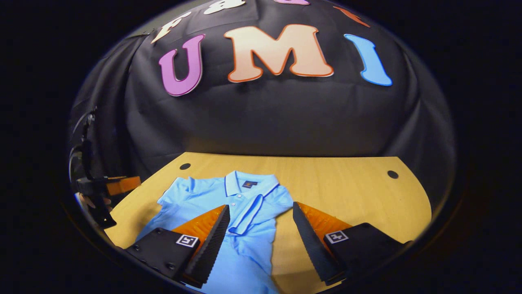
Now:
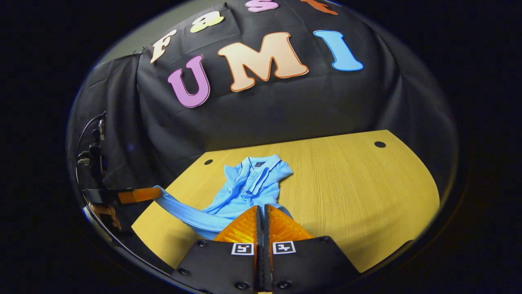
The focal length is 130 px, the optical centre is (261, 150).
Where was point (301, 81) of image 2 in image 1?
[321, 84]
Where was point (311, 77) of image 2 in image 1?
[334, 82]
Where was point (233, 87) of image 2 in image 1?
[232, 76]
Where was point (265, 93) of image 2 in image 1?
[272, 91]
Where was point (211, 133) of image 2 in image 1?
[193, 131]
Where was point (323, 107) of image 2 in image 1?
[340, 120]
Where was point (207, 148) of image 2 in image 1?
[187, 148]
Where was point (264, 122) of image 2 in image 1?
[263, 128]
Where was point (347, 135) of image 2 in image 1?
[357, 157]
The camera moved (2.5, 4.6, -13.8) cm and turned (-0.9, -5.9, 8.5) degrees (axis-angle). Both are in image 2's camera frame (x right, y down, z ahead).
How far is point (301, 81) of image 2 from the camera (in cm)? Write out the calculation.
In image 1: (321, 84)
Lens distortion: too large to triangulate
Depth ≈ 45.0 cm
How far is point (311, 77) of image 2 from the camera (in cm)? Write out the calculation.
In image 1: (334, 82)
Lens distortion: too large to triangulate
Depth ≈ 43.1 cm
